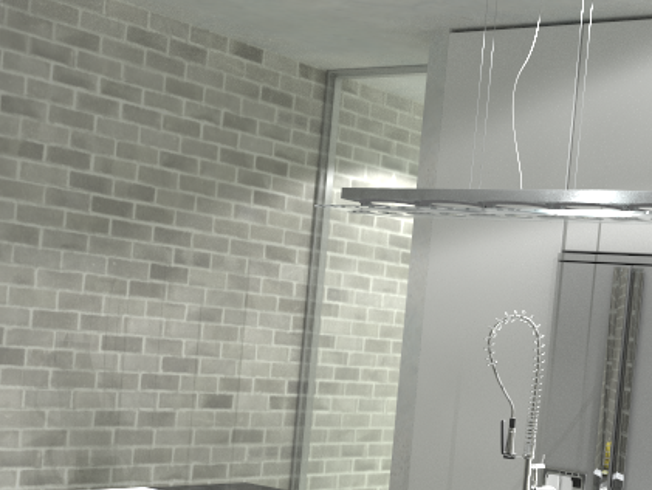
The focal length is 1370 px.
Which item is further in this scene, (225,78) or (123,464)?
(225,78)

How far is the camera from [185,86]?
6.65 meters

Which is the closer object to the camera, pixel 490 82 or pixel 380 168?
pixel 490 82

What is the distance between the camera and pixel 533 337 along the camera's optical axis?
19.1ft

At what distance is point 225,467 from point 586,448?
6.97ft

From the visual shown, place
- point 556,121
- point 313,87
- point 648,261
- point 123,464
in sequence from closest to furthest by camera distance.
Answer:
point 648,261, point 556,121, point 123,464, point 313,87

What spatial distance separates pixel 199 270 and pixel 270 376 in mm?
789

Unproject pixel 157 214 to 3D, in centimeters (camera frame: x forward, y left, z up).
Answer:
(652, 79, 14)

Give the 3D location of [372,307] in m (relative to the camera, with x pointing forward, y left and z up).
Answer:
(7.15, -0.24, -0.33)

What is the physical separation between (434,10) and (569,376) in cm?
165

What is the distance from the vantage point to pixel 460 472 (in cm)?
596

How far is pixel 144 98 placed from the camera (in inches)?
254

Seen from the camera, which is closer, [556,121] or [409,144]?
[556,121]

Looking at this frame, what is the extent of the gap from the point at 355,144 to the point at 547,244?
177 cm

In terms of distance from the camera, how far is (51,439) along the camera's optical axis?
604 cm

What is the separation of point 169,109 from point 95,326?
3.61 ft

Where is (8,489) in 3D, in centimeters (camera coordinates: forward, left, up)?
(586, 137, -105)

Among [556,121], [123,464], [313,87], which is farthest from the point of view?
[313,87]

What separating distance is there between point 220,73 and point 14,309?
168 centimetres

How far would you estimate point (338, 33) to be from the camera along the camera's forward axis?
259 inches

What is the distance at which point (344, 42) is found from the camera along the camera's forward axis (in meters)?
6.76

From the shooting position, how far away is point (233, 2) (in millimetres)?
6151

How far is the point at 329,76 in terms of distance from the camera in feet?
24.6
